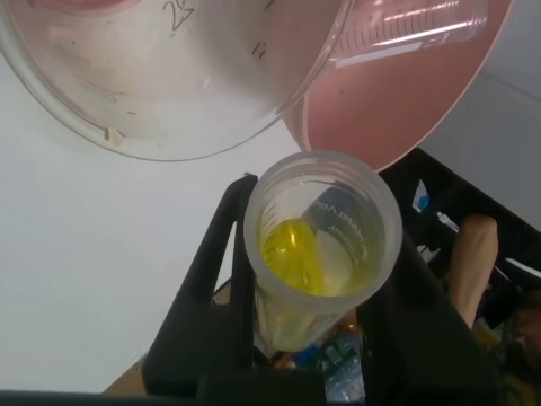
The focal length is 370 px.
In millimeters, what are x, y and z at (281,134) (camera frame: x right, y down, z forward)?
(8, -51, 277)

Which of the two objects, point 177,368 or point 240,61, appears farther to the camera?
point 240,61

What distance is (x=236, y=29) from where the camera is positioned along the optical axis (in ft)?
0.65

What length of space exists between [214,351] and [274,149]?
22.6 centimetres

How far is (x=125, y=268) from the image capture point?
10.69 inches

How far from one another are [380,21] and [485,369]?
196 millimetres

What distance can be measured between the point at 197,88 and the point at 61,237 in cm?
12.1

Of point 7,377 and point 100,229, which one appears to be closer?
point 100,229

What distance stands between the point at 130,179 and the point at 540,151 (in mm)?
421

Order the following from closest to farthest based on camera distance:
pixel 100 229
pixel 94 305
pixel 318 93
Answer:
pixel 100 229 → pixel 318 93 → pixel 94 305

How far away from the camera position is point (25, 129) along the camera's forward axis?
0.17m

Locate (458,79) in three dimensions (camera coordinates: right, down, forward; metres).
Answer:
(0.123, -0.081, 0.240)

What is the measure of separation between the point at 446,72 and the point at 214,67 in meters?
0.15

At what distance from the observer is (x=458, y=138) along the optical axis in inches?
21.20

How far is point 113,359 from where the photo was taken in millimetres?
346

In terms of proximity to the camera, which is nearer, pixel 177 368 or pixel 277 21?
pixel 177 368

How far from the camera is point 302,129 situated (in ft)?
0.56

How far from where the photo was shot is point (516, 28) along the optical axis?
30.0 centimetres

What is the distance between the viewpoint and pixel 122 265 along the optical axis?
0.873 ft

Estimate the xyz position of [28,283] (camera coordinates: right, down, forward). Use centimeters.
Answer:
(-15.2, 5.1, 22.7)

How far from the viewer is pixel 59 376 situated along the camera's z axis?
1.023ft

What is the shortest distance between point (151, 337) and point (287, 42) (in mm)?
307

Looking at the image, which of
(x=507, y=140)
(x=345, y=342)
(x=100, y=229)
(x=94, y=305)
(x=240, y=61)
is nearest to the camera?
(x=240, y=61)
